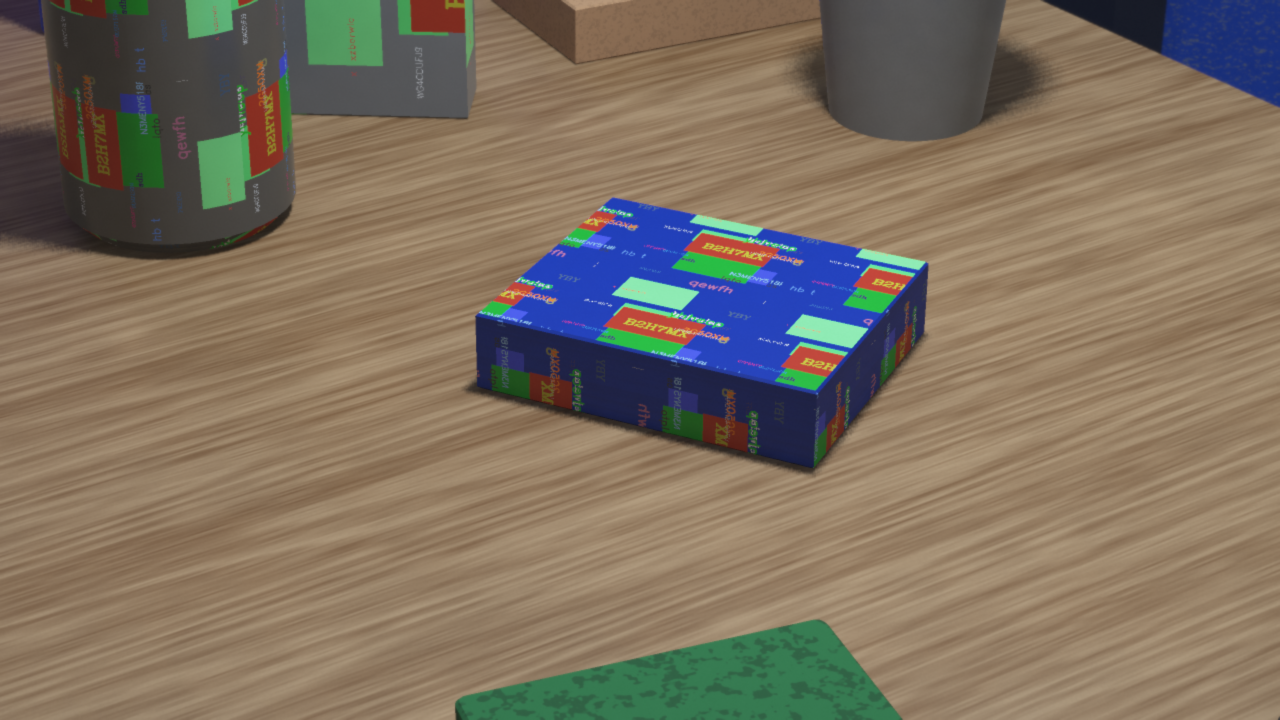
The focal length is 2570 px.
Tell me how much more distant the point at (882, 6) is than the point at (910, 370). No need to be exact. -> The gap is 5 in.
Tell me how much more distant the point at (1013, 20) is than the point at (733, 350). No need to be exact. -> The gap is 12 in.
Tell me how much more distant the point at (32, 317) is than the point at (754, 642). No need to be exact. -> The gap is 8 in.
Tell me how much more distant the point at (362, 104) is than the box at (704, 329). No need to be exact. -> The gap is 8 in.
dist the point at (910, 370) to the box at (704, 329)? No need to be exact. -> Estimated: 3 in.
